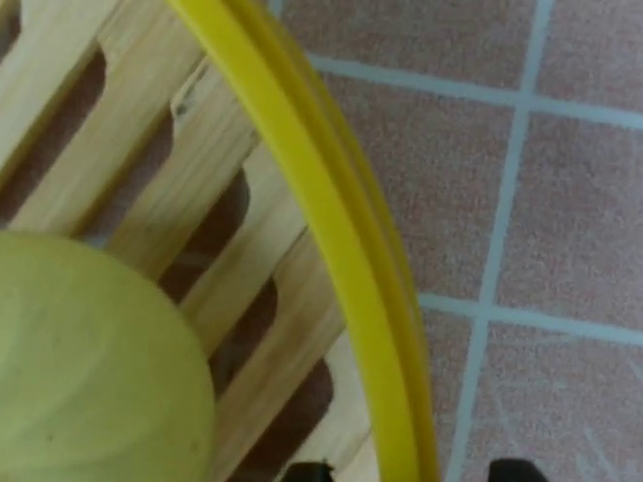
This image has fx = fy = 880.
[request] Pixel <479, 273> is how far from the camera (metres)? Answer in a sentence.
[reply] In this image, the depth of pixel <479, 273> is roughly 0.165 metres.
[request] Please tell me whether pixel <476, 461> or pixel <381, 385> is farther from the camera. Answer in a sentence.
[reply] Of pixel <476, 461> and pixel <381, 385>, the one sitting further away is pixel <476, 461>.
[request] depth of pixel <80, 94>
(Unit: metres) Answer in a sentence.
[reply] The z-distance from the camera to pixel <80, 94> is 0.165 metres.
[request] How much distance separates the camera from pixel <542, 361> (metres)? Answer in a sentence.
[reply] From the viewpoint of this photo, pixel <542, 361> is 0.166 metres away.
